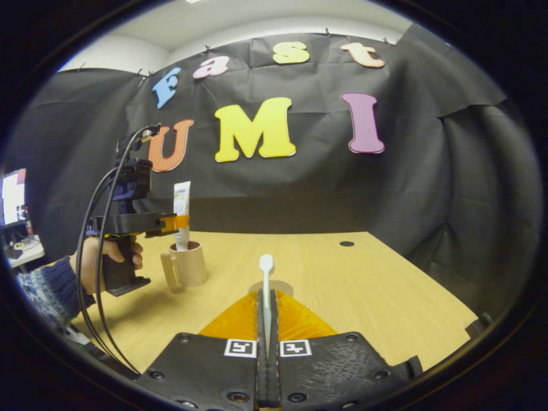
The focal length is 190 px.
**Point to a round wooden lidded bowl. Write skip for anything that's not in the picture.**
skip

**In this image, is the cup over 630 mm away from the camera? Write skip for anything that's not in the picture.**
no

